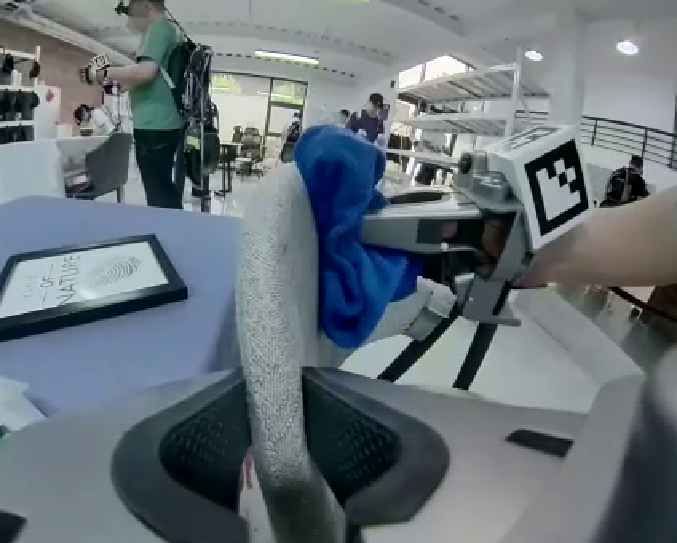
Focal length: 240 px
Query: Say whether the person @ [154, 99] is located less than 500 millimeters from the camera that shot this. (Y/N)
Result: N
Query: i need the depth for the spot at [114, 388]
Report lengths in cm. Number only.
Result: 10.6
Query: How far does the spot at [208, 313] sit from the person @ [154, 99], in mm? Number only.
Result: 1295
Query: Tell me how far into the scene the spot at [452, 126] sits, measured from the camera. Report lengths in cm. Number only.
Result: 243.6
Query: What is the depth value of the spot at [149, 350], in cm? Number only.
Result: 14.1
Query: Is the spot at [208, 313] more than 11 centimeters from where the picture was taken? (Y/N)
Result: Y
